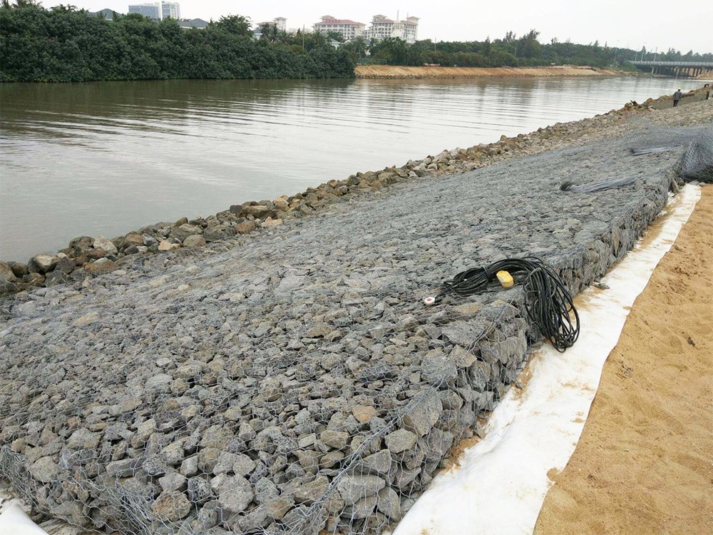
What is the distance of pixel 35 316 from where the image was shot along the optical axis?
649 centimetres

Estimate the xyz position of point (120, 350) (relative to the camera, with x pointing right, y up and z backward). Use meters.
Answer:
(-2.06, -0.72, -4.48)

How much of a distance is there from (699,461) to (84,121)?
2486 centimetres

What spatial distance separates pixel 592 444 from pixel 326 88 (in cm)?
5133

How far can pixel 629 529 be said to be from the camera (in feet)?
8.35

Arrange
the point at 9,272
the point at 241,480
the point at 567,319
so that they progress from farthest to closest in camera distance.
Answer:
the point at 9,272, the point at 567,319, the point at 241,480

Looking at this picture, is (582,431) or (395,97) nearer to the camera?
(582,431)

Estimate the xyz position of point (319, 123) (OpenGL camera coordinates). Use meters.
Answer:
(-1.84, 7.25, -25.83)

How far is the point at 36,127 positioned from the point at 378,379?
2206 cm

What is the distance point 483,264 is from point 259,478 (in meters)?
3.06

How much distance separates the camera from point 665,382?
12.2 feet

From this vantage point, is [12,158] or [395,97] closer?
[12,158]

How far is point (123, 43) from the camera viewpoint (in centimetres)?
4475

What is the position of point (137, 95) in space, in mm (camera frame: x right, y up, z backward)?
(-14390, 11255, -33781)

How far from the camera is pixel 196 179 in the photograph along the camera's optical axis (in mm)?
14219

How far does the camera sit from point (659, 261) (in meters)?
5.44

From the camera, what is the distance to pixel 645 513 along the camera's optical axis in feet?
8.63

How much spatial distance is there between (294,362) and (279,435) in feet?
2.73

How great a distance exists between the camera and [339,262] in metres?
6.12

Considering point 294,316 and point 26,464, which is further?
point 294,316

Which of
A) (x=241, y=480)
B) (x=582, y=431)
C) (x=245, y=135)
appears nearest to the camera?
(x=241, y=480)

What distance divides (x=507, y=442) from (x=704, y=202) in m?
6.14

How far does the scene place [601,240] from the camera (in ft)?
16.8
